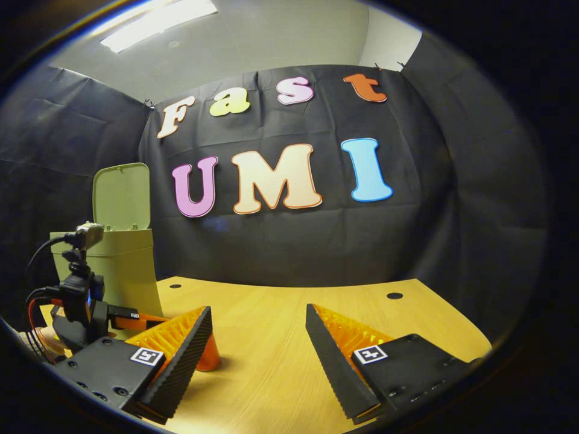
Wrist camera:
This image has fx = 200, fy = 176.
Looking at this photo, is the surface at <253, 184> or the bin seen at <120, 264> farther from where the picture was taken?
Seen from the camera, of the surface at <253, 184> and the bin seen at <120, 264> the further one is the surface at <253, 184>.
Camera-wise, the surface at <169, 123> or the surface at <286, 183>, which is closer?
In this photo, of the surface at <169, 123> and the surface at <286, 183>, the one closer to the camera is the surface at <286, 183>.
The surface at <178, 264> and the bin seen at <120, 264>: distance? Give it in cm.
In the real scene, the surface at <178, 264> and the bin seen at <120, 264> are separated by 74.7 centimeters, point to point.
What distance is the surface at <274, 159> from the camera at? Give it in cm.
The surface at <274, 159> has a depth from the camera of 79.7 centimeters.
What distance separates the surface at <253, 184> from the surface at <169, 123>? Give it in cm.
A string stretched from the surface at <253, 184> to the surface at <169, 123> would measure 84.6 centimeters.
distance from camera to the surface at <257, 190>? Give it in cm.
Along the camera's viewing axis, the surface at <257, 190> is 80.2 centimeters out.
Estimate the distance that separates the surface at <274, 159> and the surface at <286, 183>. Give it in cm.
From the surface at <274, 159> to the surface at <286, 183> it is 13.7 centimeters.
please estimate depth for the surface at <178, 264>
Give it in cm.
From where the picture was taken, the surface at <178, 264> is about 88.3 centimeters away.
